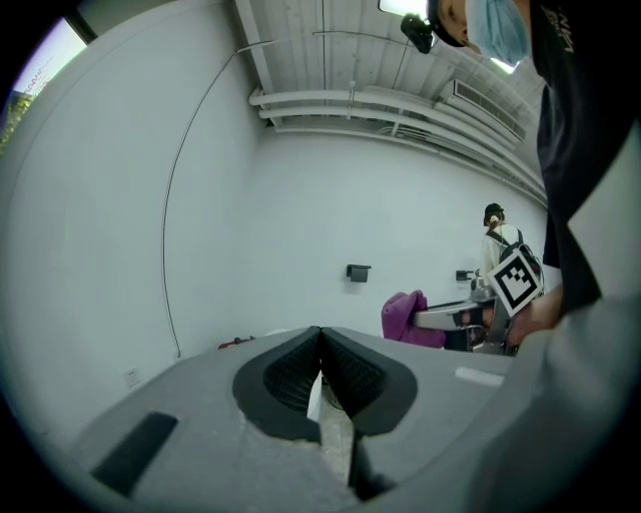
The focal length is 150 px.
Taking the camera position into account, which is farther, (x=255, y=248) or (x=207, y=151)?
(x=255, y=248)

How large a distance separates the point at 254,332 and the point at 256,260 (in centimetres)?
66.7

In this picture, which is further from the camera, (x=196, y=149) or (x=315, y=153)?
(x=315, y=153)

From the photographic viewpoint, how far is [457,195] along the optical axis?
1335 mm

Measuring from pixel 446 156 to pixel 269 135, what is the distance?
2192mm

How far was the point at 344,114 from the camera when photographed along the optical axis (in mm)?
1186

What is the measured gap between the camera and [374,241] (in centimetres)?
129.2

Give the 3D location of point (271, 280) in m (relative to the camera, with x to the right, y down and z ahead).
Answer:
(-0.435, 0.232, 1.280)

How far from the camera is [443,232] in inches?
50.63

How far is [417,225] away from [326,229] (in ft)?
2.889

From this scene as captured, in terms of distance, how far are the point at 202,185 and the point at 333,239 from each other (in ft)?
3.516

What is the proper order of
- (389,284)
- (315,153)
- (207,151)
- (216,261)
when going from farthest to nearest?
(315,153)
(389,284)
(216,261)
(207,151)

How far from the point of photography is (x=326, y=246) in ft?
4.263

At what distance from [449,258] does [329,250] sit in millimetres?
1222

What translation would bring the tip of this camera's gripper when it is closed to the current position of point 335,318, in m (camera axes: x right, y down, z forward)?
(0.108, 0.498, 1.118)

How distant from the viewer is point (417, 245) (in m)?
1.278

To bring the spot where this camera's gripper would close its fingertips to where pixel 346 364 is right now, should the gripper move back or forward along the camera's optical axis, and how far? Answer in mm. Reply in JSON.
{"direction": "back", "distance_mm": 32}

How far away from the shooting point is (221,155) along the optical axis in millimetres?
915

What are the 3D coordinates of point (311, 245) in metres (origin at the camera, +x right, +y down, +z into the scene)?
(-0.082, -0.067, 1.304)

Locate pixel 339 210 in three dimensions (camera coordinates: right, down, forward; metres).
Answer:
(0.159, -0.388, 1.334)

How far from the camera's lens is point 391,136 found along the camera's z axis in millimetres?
1381

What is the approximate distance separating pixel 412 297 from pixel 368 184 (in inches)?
55.31

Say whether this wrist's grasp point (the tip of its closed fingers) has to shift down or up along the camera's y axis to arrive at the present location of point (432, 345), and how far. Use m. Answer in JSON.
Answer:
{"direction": "down", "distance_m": 0.098}

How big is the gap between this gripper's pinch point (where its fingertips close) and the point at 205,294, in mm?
1187

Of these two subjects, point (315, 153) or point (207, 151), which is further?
point (315, 153)

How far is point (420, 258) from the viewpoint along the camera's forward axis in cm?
126.4

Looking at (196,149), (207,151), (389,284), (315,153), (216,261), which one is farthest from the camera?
(315,153)
